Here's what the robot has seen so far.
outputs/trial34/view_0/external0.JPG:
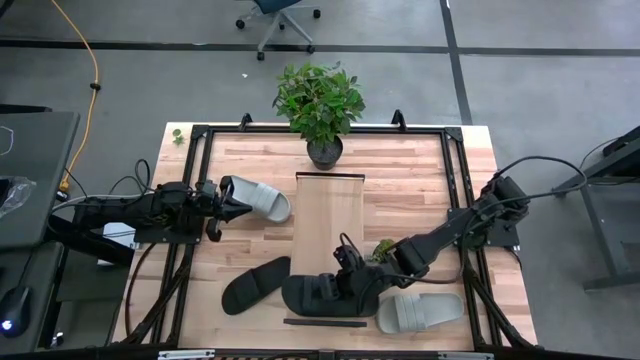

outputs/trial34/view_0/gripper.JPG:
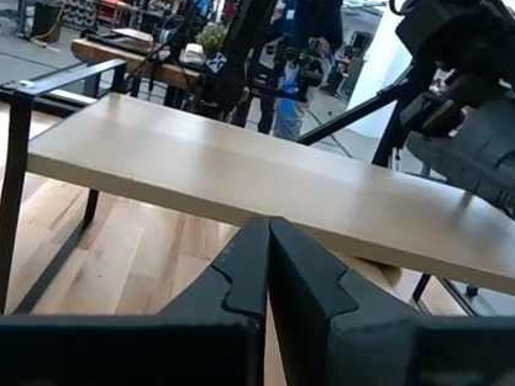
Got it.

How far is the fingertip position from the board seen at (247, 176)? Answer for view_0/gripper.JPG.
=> ~0.184 m
